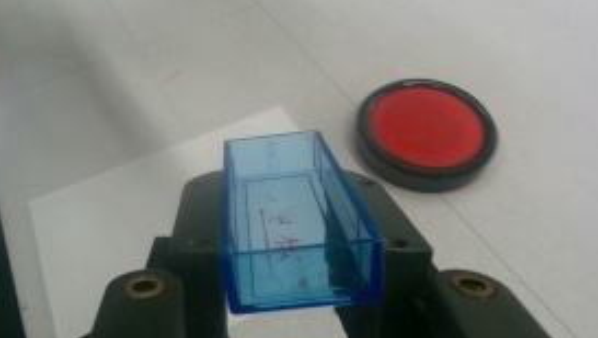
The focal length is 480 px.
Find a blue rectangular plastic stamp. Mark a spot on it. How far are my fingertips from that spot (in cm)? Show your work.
Where the fingertips would meet: at (272, 220), depth: about 11.2 cm
Blue rectangular plastic stamp: at (296, 273), depth: about 7.6 cm
Forward = object depth - fingertip depth = 7.6 - 11.2 = -3.6 cm
Right of the fingertips: about 0.1 cm
Down from the fingertips: about 0.6 cm
Total distance = sqrt(forward^2 + right^2 + down^2) = sqrt((-3.6)^2 + 0.1^2 + 0.6^2) = 3.7 cm
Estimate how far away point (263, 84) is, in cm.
28.5
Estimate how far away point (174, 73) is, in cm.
29.7
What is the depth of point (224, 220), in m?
0.09
